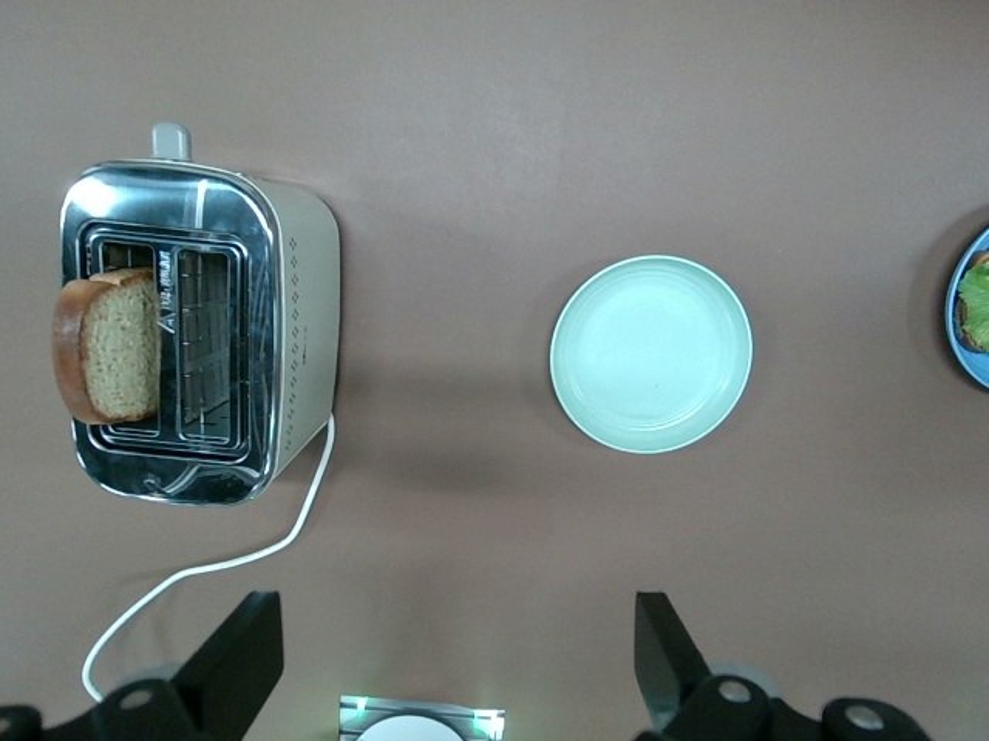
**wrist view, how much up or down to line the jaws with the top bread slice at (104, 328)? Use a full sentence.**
In end-effector coordinates, the vertical delta from the gripper's pointing axis to the top bread slice at (104, 328) is 7.4 cm up.

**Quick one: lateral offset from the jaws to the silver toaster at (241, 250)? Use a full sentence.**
For the fingers to line up with the silver toaster, the hand should shift 16.8 cm left.

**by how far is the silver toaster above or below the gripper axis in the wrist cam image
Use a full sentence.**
In the wrist view, the vertical jog that puts the tool tip in line with the silver toaster is 12.7 cm up.

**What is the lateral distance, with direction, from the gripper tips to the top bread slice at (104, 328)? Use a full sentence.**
The lateral shift required before the jaws line up with the top bread slice at (104, 328) is 25.3 cm left.

